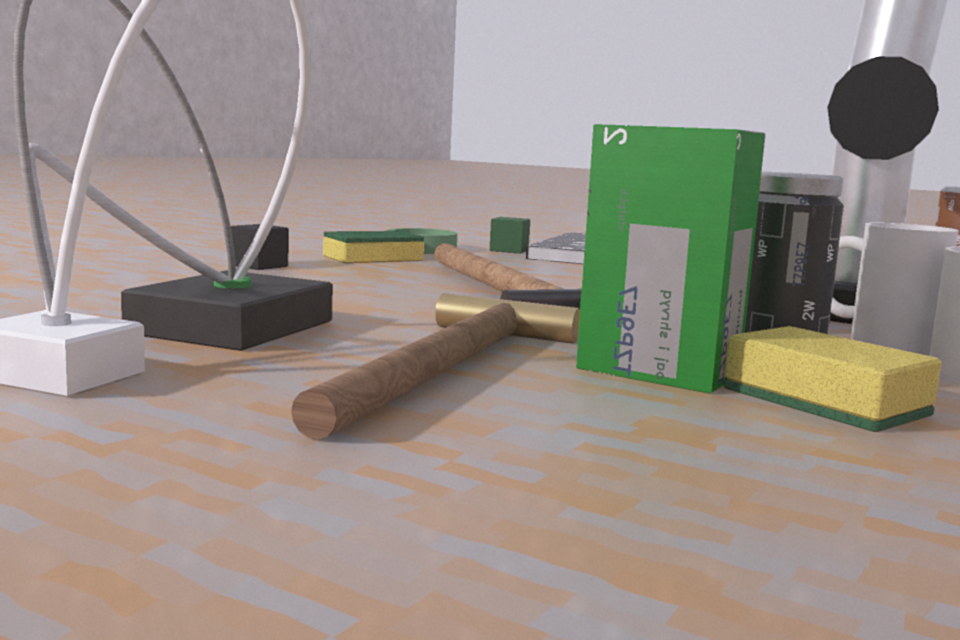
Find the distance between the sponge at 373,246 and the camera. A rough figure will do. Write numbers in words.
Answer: one hundred seven centimetres
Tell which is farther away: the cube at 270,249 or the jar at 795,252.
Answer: the cube
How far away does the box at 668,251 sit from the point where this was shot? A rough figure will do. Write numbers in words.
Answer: fifty-seven centimetres
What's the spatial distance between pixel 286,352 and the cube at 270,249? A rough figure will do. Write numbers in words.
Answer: thirty-eight centimetres
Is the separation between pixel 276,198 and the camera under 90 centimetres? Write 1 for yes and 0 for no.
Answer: 1
